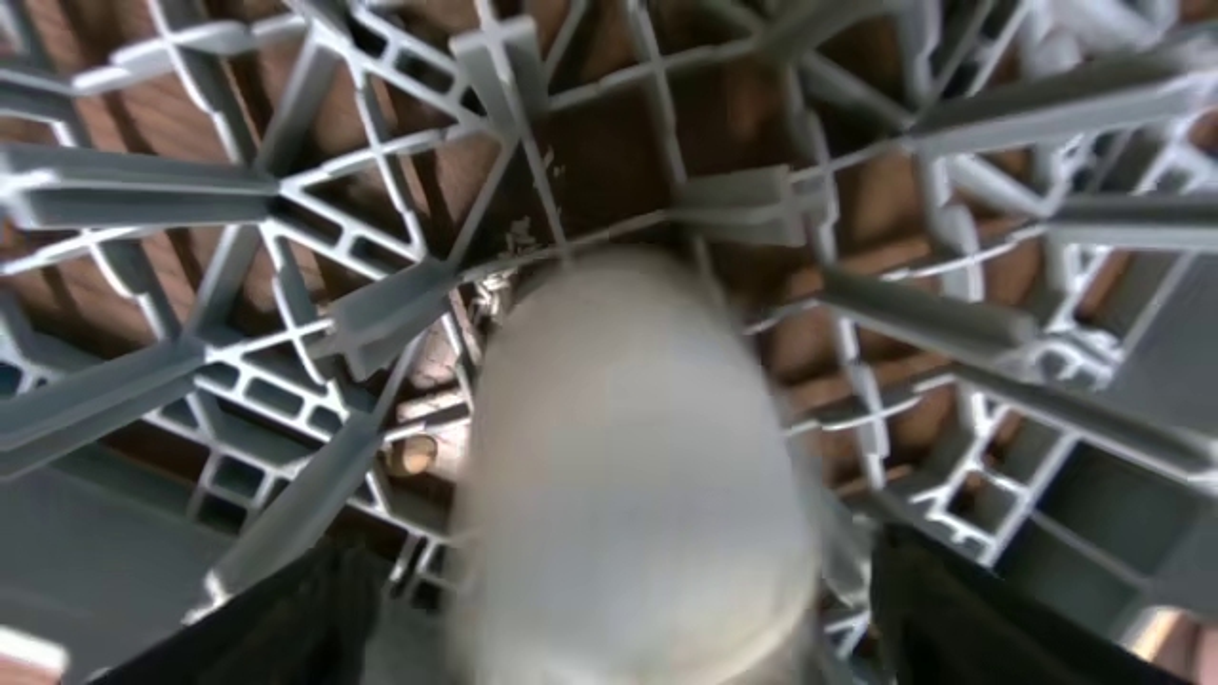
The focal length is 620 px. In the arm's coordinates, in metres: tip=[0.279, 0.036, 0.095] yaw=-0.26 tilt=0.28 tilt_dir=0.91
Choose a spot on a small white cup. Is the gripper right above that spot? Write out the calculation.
Small white cup: at (638, 474)
Where the gripper would land: (607, 560)
Error right in the image ≈ 0.005 m
Error up in the image ≈ 0.012 m
Image right, in the arm's axes = (cos(yaw), sin(yaw)) = (cos(-0.26), sin(-0.26)) = (0.966, -0.257)
Image up, in the arm's axes = (-sin(yaw), cos(yaw)) = (0.257, 0.966)
Move = error right × image right + error up × image up = 0.005 × (0.966, -0.257) + 0.012 × (0.257, 0.966) = (0.008, 0.010) m
Goal = tip + move = (0.279, 0.036) + (0.008, 0.010) = (0.287, 0.046) m
Distance to move = √(0.008² + 0.010²) = 0.013 m
Lined up (within 0.02 m)? 0.013 < 0.02, so yes
